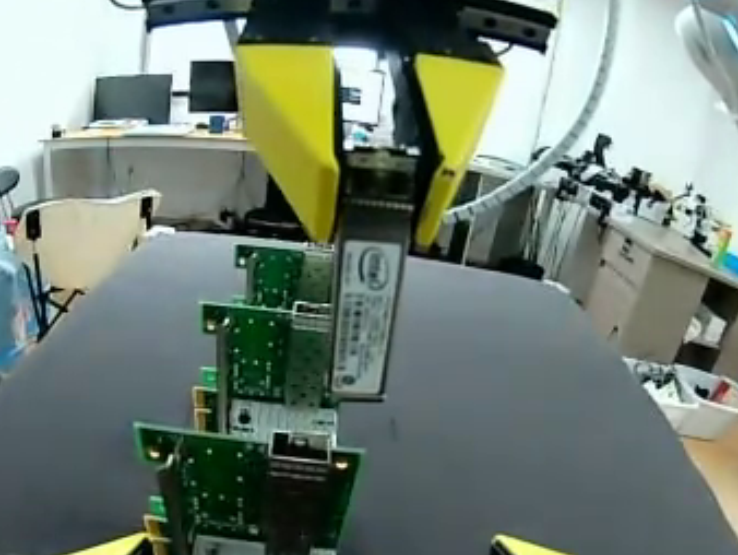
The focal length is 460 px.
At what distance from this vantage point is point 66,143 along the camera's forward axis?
2.13 metres

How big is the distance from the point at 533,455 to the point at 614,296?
183.1 cm

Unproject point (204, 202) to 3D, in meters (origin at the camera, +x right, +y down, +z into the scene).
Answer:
(-1.097, -0.546, 2.970)

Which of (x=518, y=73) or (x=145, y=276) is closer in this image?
(x=145, y=276)

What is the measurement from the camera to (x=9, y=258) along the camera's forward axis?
1369mm

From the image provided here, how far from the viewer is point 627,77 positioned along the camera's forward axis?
2.62m

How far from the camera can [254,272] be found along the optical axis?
0.841 feet

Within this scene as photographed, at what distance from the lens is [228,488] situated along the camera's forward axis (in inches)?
4.77

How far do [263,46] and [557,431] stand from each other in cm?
40.0

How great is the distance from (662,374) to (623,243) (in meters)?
0.61

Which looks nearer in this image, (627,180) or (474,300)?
(474,300)

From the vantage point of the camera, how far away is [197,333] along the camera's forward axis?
0.43 meters

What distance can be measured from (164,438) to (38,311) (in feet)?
5.08

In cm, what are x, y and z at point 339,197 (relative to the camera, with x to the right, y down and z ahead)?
(-0.5, -1.5, 8.4)

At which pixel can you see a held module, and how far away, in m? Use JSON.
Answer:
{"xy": [365, 333], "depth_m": 0.095}

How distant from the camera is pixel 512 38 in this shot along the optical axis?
147 mm

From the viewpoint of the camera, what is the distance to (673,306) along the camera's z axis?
1.75 metres

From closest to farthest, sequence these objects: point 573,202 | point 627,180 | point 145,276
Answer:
point 145,276
point 627,180
point 573,202
